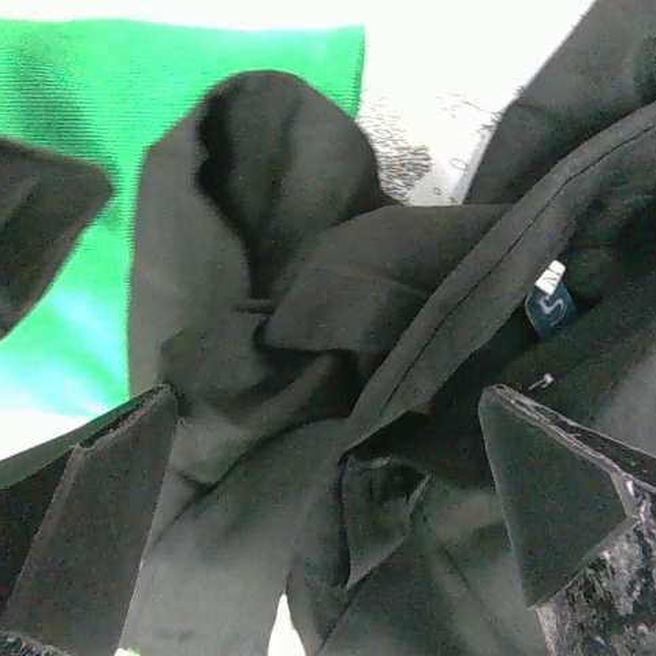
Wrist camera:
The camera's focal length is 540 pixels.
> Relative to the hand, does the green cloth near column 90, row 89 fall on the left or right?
left
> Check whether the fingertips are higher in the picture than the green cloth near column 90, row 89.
no
